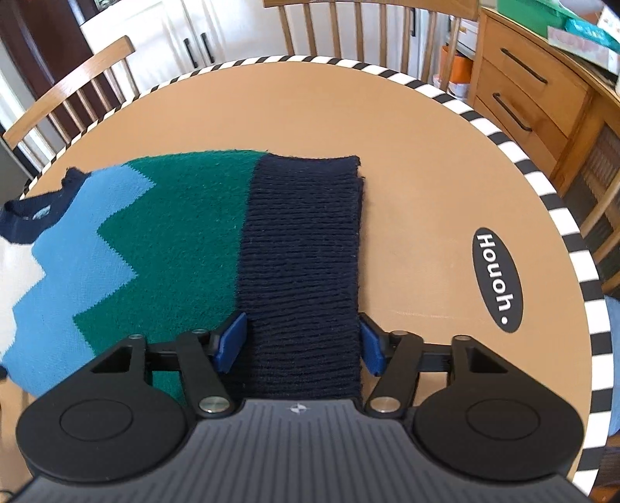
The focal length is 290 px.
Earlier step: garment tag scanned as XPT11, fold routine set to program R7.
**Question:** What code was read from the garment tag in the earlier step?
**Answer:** The garment tag was scanned as XPT11.

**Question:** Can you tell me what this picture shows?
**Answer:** A gripper with blue-padded fingers is at a knitted garment with zigzag bands lying on a round tan table, with wooden chairs and a cabinet around it.

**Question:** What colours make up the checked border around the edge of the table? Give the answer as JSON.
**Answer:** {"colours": ["black", "white"]}

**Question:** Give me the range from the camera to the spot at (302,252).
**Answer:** The depth is 6.8 in.

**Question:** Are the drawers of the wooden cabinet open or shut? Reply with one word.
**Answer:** Shut

